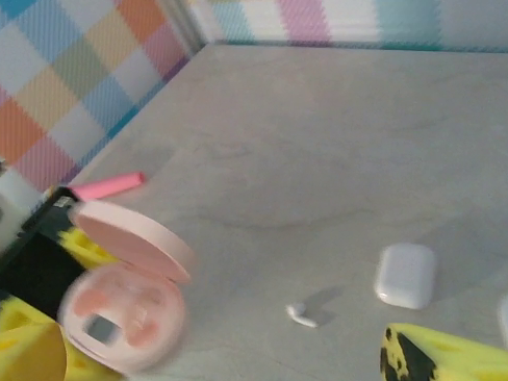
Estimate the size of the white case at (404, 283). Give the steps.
Real size ~ 5.8 cm
Endpoints: (400, 306), (412, 243)
Apparent size = sqrt((412 - 400)**2 + (306 - 243)**2) = 64 px
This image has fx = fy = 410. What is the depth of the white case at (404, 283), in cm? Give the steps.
Depth = focal length * real size / apparent size = 410 * 5.8 / 64 = 37.2 cm
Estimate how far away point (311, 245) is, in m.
0.44
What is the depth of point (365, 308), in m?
0.37
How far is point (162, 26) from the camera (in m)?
0.87
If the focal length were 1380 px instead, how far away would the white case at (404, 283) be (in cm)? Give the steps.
Depth = focal length * real size / apparent size = 1380 * 5.8 / 64 = 125.1 cm
